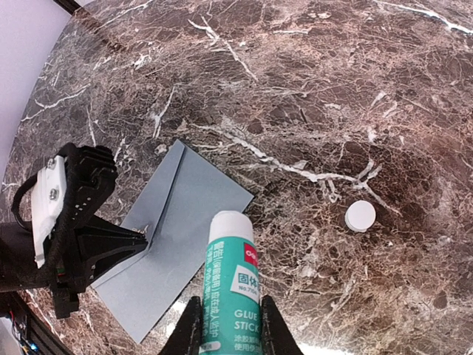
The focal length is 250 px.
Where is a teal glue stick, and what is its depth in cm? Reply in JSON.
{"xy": [230, 277], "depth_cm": 9.0}
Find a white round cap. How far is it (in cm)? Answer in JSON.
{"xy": [360, 216], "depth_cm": 17.9}
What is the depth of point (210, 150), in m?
0.262
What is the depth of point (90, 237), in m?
0.176
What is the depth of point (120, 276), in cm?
26.5
